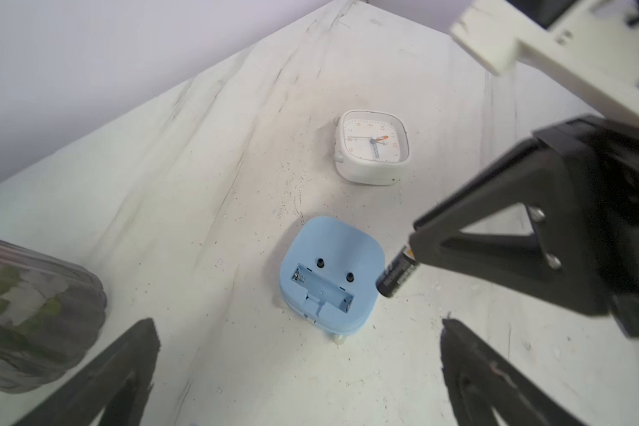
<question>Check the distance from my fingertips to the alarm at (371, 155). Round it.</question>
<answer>roughly 28 cm</answer>
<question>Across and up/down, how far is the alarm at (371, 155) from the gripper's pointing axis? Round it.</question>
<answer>right by 9 cm, down by 5 cm</answer>
